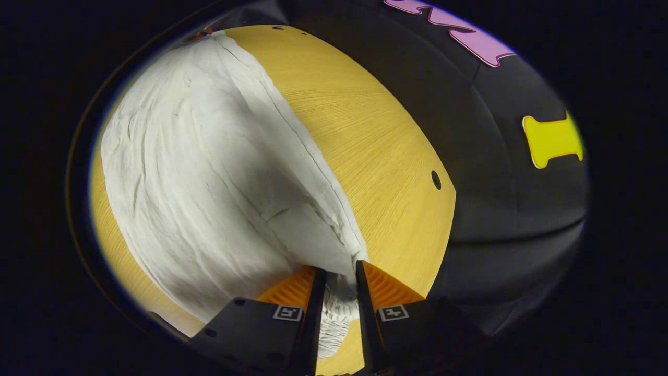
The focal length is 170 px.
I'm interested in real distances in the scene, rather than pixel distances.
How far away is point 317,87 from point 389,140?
182mm

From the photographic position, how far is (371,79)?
386mm

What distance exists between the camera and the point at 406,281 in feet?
0.73

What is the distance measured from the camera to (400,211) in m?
0.25

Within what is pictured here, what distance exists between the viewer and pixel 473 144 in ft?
1.20

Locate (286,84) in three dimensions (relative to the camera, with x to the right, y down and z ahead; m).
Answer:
(-0.081, -0.204, 0.217)

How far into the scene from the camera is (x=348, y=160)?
228 mm

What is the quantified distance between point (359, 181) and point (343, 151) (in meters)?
0.06

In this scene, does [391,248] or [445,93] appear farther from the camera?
[445,93]

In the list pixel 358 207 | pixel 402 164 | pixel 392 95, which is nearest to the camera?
pixel 358 207

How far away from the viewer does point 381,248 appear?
0.21 meters

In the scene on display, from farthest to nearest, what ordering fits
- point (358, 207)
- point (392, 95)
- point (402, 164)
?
point (392, 95)
point (402, 164)
point (358, 207)

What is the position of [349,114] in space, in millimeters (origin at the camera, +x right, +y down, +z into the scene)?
(25, -158, 267)

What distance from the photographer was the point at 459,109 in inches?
12.83

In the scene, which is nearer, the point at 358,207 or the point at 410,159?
the point at 358,207

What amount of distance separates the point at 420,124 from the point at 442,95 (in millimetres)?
145

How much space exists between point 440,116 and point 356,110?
32.1cm

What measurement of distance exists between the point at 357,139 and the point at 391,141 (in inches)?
3.71

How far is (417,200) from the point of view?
0.29 m

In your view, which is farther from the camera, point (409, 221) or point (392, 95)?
point (392, 95)

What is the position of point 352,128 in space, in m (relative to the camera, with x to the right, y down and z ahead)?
(0.027, -0.118, 0.256)

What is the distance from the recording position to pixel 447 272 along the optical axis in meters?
0.48

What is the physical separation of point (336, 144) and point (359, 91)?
0.21 metres
